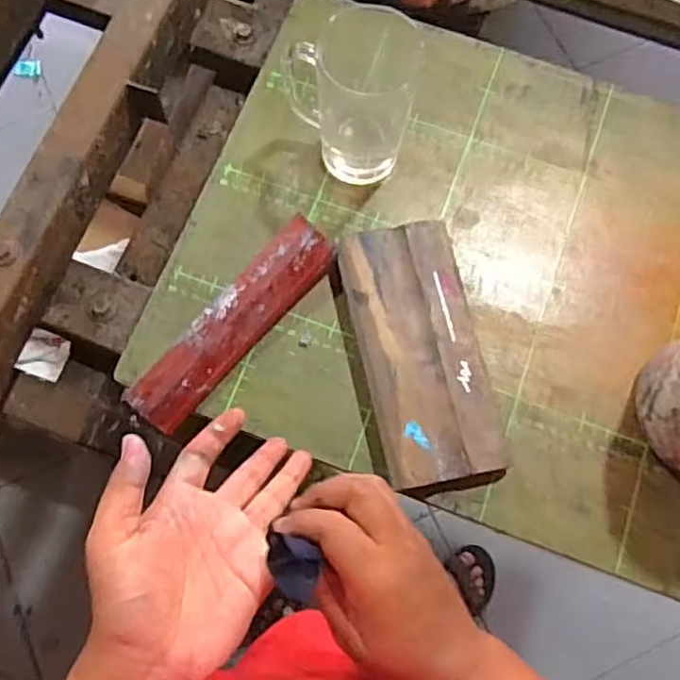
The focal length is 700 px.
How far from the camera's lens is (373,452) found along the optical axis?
51.6 centimetres

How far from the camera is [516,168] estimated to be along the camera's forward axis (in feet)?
1.949

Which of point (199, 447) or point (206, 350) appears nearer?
point (199, 447)

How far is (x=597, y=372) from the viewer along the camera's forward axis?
547mm

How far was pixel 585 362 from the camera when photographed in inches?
21.59

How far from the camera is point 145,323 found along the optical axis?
0.541m

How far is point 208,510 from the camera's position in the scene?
1.299 ft

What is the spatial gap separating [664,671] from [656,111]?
1.138 metres

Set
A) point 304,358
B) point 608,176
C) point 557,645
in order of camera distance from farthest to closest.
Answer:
point 557,645 → point 608,176 → point 304,358

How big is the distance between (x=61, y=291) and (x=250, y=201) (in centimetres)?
17.2

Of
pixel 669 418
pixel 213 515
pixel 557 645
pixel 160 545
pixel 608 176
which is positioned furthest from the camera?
pixel 557 645

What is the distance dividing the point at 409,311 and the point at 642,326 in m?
0.188

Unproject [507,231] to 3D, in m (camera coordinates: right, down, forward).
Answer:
(0.138, -0.090, 0.577)

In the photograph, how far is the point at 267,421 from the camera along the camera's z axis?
0.527m

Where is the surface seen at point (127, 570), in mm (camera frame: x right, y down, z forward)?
(-103, 111, 334)

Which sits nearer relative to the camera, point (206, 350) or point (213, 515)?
point (213, 515)

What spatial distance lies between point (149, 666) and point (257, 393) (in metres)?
0.232

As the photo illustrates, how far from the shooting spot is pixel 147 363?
531mm

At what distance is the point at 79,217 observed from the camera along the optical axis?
0.555 m

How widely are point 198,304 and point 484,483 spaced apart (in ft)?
0.846

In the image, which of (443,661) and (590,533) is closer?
(443,661)

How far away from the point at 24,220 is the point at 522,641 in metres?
1.219

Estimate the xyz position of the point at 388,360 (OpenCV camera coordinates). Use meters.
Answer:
(0.036, 0.015, 0.519)
